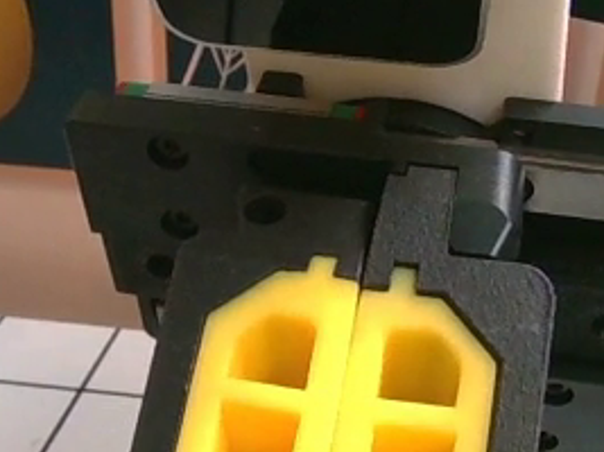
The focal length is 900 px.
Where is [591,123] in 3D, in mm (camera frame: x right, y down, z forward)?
(46, -16, 142)

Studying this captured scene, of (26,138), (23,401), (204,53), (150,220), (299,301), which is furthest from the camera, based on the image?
(26,138)

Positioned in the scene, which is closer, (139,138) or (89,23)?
(139,138)

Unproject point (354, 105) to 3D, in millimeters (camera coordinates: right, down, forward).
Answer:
(9, -20, 152)

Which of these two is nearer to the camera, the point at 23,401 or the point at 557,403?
the point at 557,403

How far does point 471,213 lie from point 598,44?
575mm

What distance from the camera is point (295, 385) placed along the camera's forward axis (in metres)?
0.126

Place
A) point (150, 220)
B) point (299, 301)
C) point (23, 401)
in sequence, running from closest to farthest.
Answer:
1. point (299, 301)
2. point (150, 220)
3. point (23, 401)

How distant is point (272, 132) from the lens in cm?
13.9

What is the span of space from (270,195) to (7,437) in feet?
1.752

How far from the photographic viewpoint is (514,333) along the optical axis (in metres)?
0.116

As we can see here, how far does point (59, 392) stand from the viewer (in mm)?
662

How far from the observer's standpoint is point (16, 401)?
648 mm

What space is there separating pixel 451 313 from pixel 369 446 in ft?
0.071

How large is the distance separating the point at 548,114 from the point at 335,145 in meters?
0.036

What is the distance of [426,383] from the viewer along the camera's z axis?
122 mm

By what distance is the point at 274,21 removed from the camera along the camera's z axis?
124mm

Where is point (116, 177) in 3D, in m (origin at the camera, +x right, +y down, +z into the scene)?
(-0.030, -0.008, 0.146)

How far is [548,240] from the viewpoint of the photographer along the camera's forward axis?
0.506 ft

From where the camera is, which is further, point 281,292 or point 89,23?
point 89,23

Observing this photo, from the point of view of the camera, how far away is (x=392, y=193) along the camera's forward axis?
129 millimetres

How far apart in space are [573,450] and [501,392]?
2.64 inches

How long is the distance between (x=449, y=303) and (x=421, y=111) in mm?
43
